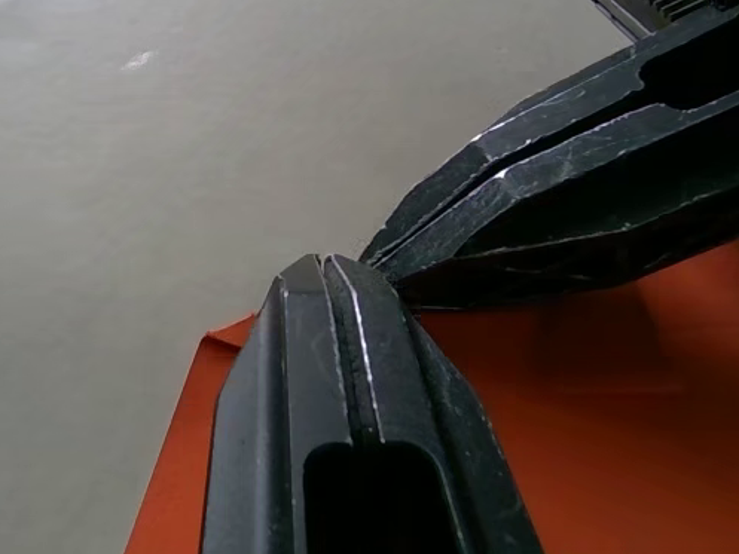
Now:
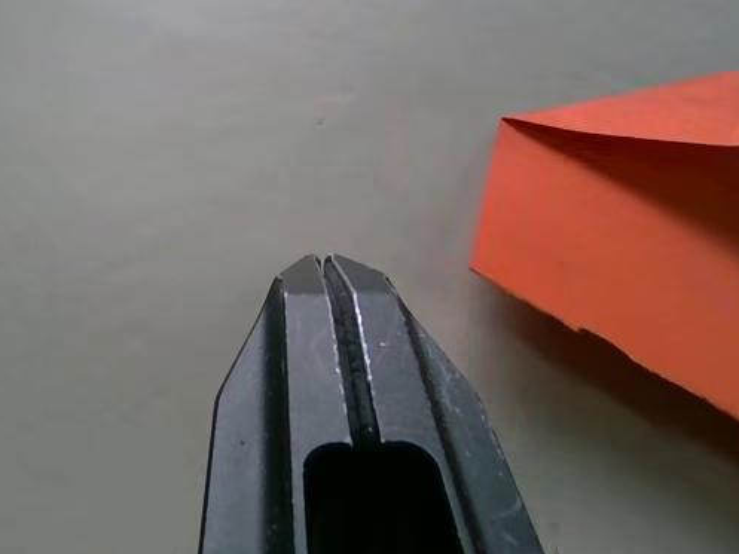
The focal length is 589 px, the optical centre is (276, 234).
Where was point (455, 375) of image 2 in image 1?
on the gripper
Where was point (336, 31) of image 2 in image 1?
[9, 218]
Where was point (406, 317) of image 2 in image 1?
on the gripper
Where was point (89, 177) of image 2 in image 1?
out of view
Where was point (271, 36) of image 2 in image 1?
out of view
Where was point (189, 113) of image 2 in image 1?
out of view
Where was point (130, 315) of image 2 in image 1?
out of view
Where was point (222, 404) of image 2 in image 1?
on the gripper
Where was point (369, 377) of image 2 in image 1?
on the gripper
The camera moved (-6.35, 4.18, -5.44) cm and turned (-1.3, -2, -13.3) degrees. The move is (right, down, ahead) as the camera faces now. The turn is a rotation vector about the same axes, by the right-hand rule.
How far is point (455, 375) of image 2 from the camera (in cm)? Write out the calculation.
In image 1: it moves with the camera, so can't triangulate
Depth by eye ≈ 7.0 cm
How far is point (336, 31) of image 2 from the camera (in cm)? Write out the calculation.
In image 1: (9, 218)
Lens distortion: small
With the camera's turn undone = (9, 218) rotated by (1.3, 2, 13.3) degrees = (45, 147)
Parallax in x = 45 - 336 = -291 px
Pixels from centre = 45 - 276 = -231 px
Depth = (focal length * move right - pixels from centre * move ahead) / parallax = (589 * (-6.35) - (-231) * (-5.44)) / (-291) = (-3740.15 - 1256.64) / (-291) = -4996.79 / (-291) = 17.2 cm
